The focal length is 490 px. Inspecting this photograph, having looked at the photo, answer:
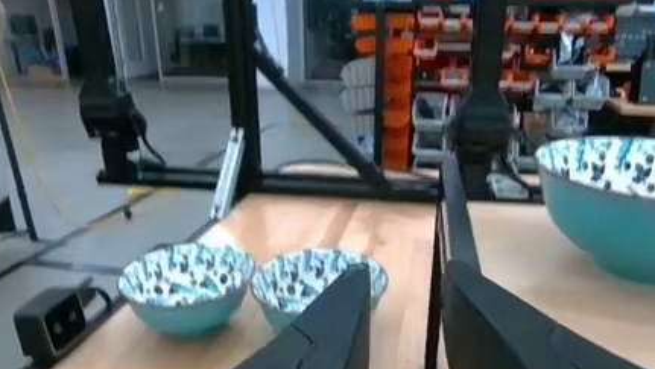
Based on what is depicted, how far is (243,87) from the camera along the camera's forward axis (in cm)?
79.6

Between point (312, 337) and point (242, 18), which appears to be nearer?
point (312, 337)

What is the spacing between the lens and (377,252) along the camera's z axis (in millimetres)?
606

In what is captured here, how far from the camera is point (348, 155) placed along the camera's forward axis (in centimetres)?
79.6

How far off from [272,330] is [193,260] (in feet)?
0.431

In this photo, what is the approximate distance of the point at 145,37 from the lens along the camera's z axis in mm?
5193

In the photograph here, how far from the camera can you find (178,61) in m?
5.232

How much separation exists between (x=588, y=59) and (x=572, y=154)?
2.332 meters

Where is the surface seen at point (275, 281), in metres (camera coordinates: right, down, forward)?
(-0.049, 0.093, 0.468)

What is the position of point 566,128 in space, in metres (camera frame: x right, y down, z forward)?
(1.191, -0.280, 2.388)

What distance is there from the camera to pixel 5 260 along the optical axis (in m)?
2.792

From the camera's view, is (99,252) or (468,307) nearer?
(468,307)

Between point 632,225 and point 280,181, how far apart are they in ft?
2.257

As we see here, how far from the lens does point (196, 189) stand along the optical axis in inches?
34.38

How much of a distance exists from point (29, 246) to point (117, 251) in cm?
57.0

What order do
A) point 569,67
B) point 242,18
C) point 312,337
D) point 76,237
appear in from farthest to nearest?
point 76,237
point 569,67
point 242,18
point 312,337

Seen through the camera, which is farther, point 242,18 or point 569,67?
point 569,67

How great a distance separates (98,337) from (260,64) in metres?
0.479

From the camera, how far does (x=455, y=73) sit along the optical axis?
270.7 centimetres

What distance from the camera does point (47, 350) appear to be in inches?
16.40

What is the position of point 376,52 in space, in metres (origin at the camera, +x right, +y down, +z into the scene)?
(0.286, -0.765, 2.864)

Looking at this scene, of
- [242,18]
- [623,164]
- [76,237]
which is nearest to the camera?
[623,164]

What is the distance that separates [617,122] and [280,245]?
95.61 inches
